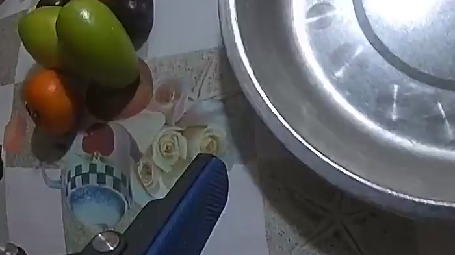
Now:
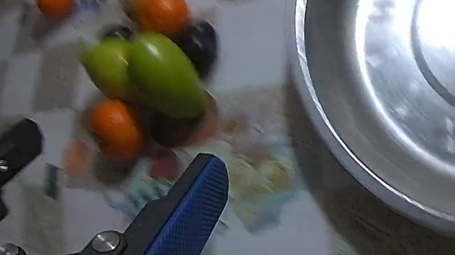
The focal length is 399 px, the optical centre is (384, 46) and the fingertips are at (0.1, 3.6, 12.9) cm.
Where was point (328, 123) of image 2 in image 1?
[261, 91]
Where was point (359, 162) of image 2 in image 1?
[296, 135]
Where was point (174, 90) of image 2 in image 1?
[106, 57]
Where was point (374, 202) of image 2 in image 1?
[313, 178]
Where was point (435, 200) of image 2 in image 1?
[381, 175]
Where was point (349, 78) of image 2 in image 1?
[286, 41]
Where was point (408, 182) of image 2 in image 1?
[351, 155]
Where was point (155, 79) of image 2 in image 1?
[87, 46]
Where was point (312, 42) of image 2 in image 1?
[246, 2]
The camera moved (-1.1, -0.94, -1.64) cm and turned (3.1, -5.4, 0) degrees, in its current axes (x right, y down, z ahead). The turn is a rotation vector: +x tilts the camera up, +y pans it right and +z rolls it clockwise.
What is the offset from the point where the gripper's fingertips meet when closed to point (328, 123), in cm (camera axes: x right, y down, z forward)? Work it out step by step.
Match in image 1: (261, 91)
Lens distortion: too large to triangulate
Estimated depth: about 17.5 cm
Right of the camera = (x - centre x) * depth / focal length = (328 - 384) * 17.5 / 399 = -2.5 cm
Down from the camera = (y - centre y) * depth / focal length = (123 - 46) * 17.5 / 399 = 3.4 cm
From the fingertips = (right, down, depth) - fingertips = (-2.5, 3.4, 17.5) - (0.1, 3.6, 12.9) = (-2.6, -0.2, 4.6) cm
Between the fingers? no
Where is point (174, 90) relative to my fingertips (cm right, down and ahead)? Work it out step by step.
Match in image 1: (106, 57)
Lens distortion: too large to triangulate
Estimated depth: about 19.6 cm
Right of the camera: about -11.5 cm
Down from the camera: about 2.4 cm
From the fingertips = (right, down, depth) - fingertips = (-11.5, 2.4, 19.6) - (0.1, 3.6, 12.9) = (-11.6, -1.2, 6.7) cm
Between the fingers? no
